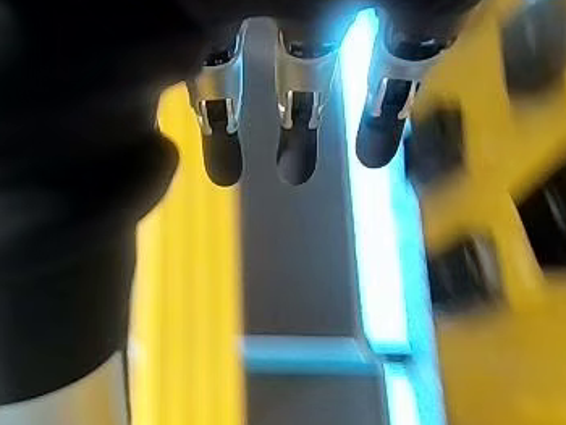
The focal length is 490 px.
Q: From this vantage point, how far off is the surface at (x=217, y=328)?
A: 31.3 centimeters
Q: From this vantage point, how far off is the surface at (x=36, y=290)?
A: 6.1 centimeters
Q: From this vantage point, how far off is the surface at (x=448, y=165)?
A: 71.3 centimeters
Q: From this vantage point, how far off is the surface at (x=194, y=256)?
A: 32.0 centimeters
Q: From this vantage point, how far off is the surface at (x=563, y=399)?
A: 50.2 centimeters
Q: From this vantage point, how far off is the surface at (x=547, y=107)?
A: 56.5 centimeters
